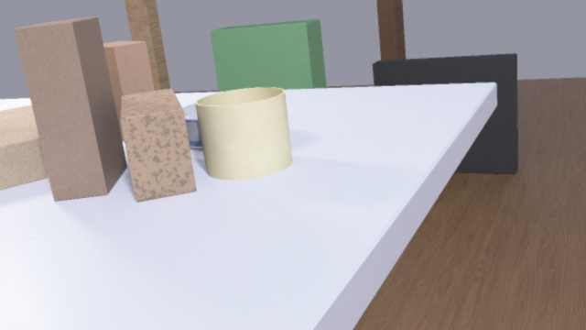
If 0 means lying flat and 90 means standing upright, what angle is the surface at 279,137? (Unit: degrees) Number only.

89

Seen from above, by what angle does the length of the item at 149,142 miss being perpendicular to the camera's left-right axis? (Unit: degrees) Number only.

13

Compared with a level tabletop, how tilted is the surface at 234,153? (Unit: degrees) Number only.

89

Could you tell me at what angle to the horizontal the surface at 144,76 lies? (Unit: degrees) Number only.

90

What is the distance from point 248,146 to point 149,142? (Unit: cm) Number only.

7.3

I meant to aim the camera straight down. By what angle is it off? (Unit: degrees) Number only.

74

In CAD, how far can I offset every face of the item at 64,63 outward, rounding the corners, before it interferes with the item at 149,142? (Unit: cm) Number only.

0.6

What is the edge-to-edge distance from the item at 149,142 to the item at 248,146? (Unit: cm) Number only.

1.2

